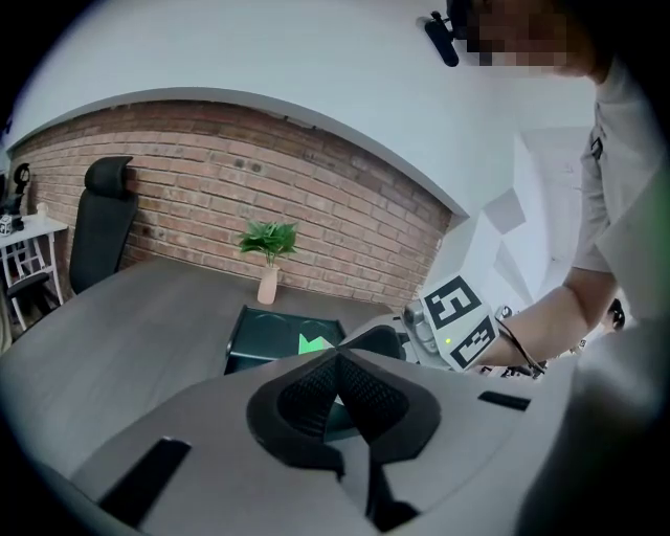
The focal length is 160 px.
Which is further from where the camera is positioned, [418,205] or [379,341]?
[418,205]

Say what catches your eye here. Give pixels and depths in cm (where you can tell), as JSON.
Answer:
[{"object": "pale pink vase", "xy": [269, 285], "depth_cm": 50.9}, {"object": "red brick wall", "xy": [157, 193]}]

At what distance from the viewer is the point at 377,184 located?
0.683m

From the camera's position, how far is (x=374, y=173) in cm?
66.0

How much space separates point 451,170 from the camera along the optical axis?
0.604m

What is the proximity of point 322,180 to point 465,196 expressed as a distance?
769 mm

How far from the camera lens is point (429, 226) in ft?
2.740

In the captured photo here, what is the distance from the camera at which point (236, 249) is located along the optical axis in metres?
0.608

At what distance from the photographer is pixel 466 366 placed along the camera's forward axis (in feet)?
0.374

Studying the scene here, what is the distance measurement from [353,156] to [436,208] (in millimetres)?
572

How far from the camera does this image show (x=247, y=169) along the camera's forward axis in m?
0.525

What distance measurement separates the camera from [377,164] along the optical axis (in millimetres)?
651

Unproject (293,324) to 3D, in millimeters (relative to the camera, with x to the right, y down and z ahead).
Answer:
(-93, 133, 352)

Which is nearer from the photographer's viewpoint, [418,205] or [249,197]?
[249,197]

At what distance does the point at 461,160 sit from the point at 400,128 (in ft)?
1.370

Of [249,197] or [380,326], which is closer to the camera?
[380,326]

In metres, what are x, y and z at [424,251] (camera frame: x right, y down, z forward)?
(0.553, -0.093, 0.881)

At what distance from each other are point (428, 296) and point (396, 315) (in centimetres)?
6.3
